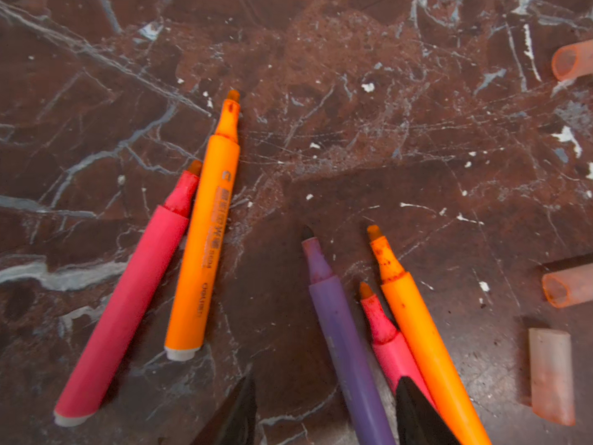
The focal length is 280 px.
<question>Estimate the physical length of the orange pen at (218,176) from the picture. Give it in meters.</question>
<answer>Approx. 0.127m</answer>
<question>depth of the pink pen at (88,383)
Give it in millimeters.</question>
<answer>Approx. 123mm</answer>
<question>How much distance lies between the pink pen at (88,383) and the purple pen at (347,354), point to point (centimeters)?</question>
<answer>Approx. 11.5cm</answer>
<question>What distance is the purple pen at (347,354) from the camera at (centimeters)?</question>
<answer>Approx. 12.3cm</answer>
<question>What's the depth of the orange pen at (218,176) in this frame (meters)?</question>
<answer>Approx. 0.132m</answer>
